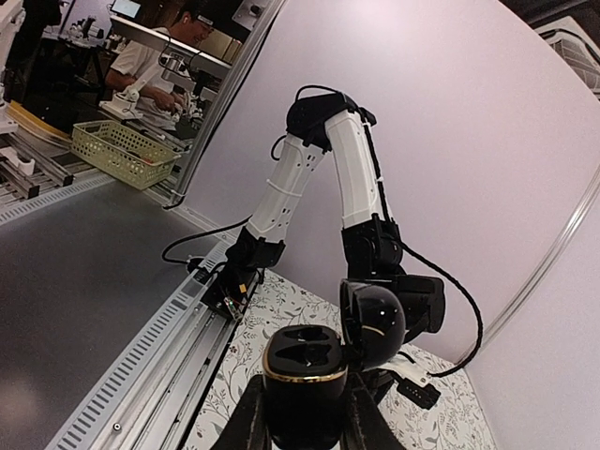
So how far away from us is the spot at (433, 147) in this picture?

Roughly 28.6 inches.

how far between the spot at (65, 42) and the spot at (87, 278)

My estimate is 141.9 inches.

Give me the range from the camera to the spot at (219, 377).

The depth is 17.3 inches.

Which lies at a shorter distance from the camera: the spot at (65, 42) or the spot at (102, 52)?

The nearer one is the spot at (65, 42).

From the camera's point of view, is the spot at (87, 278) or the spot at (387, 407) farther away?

Looks like the spot at (387, 407).

